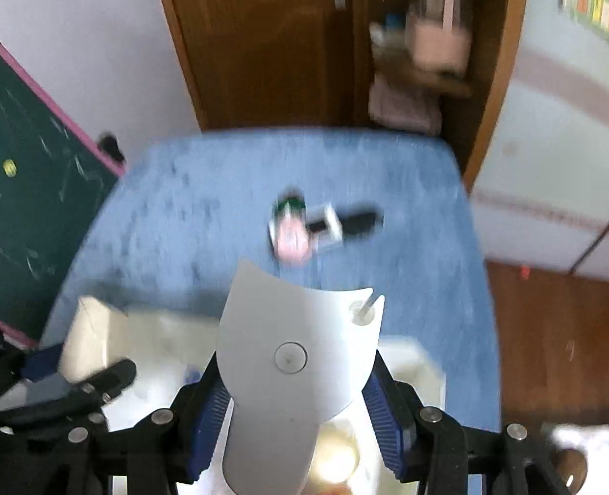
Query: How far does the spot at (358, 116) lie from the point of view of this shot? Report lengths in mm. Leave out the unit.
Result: 1334
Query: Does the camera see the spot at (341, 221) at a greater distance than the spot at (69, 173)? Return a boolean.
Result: false
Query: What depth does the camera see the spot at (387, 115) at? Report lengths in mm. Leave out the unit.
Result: 943
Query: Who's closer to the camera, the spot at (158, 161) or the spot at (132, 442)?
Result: spot at (132, 442)
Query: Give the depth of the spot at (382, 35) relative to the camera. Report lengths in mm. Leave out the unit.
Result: 852
